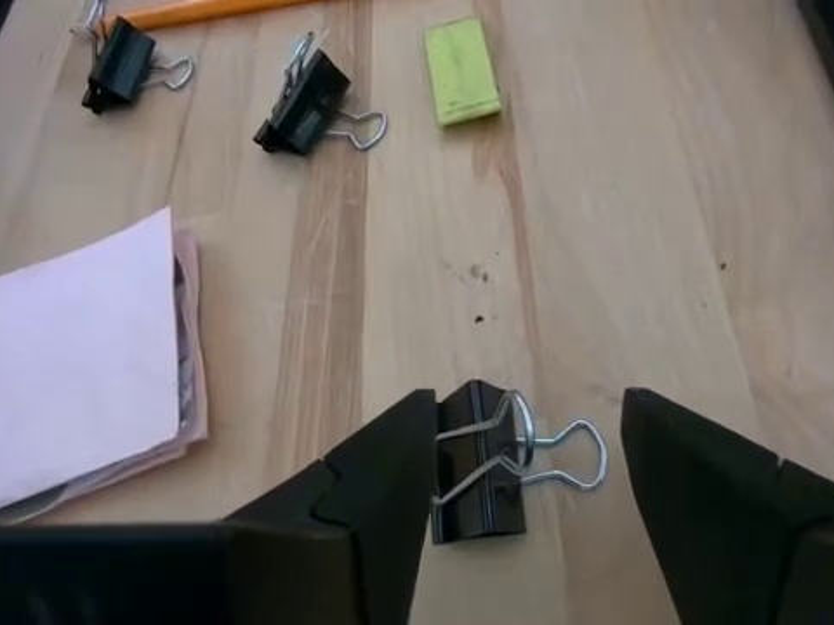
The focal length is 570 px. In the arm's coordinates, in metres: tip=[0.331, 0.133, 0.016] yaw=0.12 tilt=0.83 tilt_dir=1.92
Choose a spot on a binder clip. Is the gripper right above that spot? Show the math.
Binder clip: at (485, 459)
Going straight down, the gripper lands at: (546, 443)
Offset right in the picture ≈ -0.014 m
Offset up in the picture ≈ -0.003 m
Picture right, in the arm's axes = (cos(yaw), sin(yaw)) = (cos(0.12), sin(0.12)) = (0.993, 0.120)
Picture up, in the arm's axes = (-sin(yaw), cos(yaw)) = (-0.120, 0.993)
Move = offset right * picture right + offset up * picture up = -0.014 * (0.993, 0.120) + (-0.003) * (-0.120, 0.993) = (-0.014, -0.005) m
Target = tip + move = (0.331, 0.133) + (-0.014, -0.005) = (0.317, 0.128) m
Distance to move = sqrt((-0.014)^2 + (-0.005)^2) = 0.015 m
Lined up (within 0.02 m)? 0.015 < 0.02, so yes
